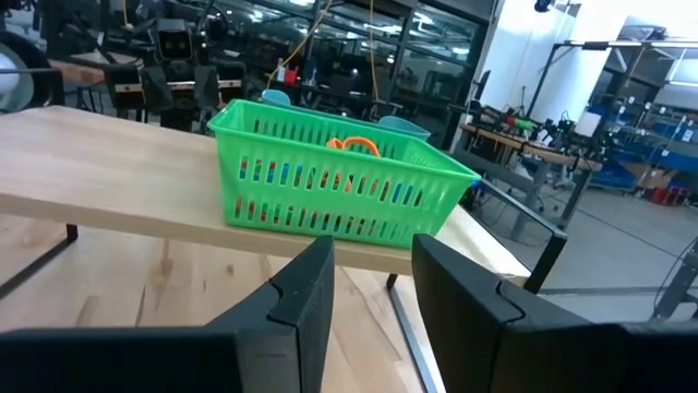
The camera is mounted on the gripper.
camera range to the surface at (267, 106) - 28 centimetres.
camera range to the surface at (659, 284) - 295 centimetres.
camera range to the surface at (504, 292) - 7 centimetres.
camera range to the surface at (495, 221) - 333 centimetres.
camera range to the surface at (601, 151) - 326 centimetres.
